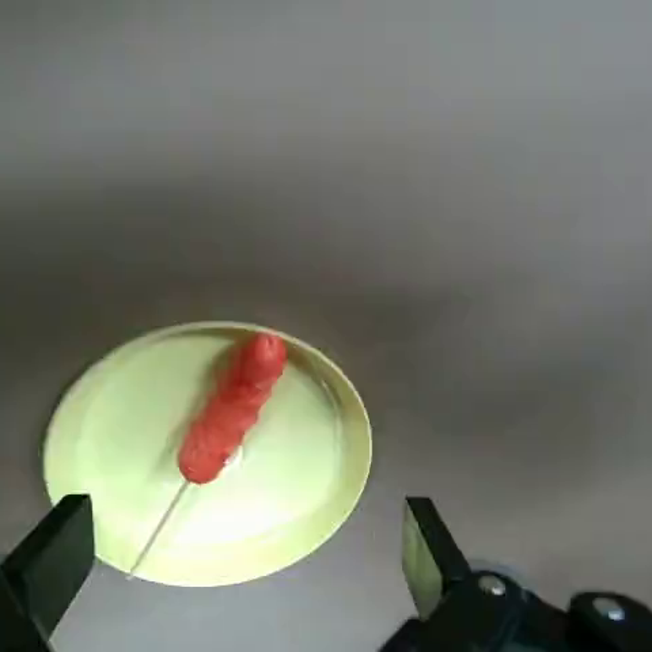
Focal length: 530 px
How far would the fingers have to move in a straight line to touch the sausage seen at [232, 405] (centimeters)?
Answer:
13.0 centimeters
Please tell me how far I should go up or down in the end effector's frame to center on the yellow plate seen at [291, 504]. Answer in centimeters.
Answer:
8.3 centimeters down
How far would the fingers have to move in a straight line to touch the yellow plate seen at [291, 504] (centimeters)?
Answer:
19.4 centimeters
